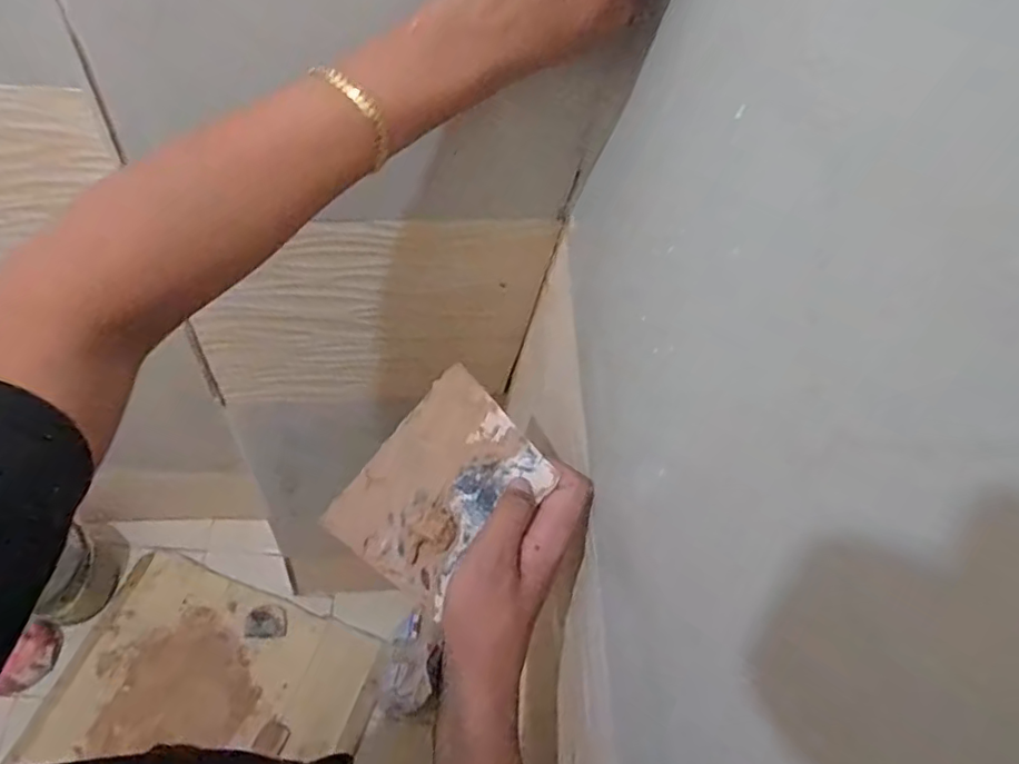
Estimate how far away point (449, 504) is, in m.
0.394
